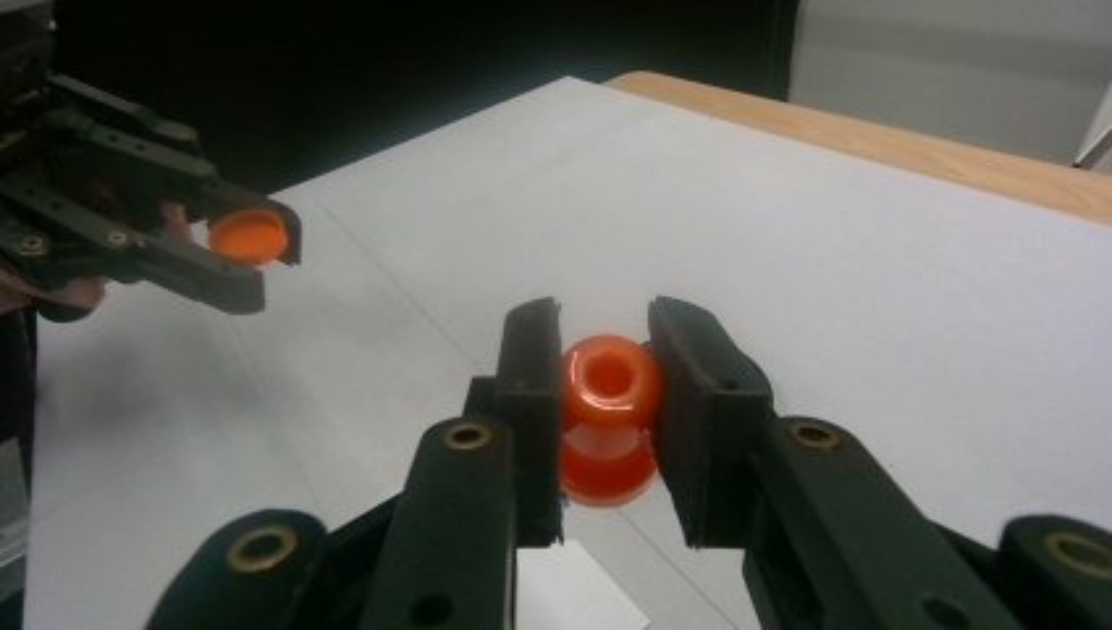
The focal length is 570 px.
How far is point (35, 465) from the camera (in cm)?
27.8
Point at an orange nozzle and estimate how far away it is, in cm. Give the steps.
Location: (247, 240)
Edges: (211, 236), (287, 236)
Size in the image = 287 - 211 = 76 px
Real size ≈ 2.7 cm
Distance from the camera = focal length * real size / size in the image = 570 * 2.7 / 76 = 20.2 cm
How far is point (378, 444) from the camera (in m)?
0.26
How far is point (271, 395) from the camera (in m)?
0.29
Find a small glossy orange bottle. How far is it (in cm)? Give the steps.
Location: (612, 374)
Edges: (611, 337), (611, 505)
Size in the image = 505 - 337 = 168 px
Real size ≈ 2.8 cm
Distance from the camera = focal length * real size / size in the image = 570 * 2.8 / 168 = 9.5 cm
